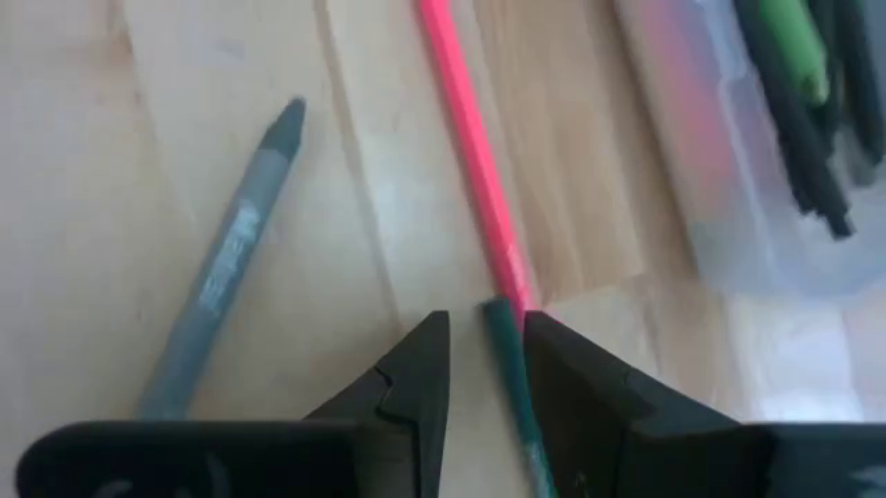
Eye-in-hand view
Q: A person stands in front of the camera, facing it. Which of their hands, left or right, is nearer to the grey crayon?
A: right
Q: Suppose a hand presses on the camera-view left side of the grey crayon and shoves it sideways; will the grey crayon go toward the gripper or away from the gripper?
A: toward the gripper
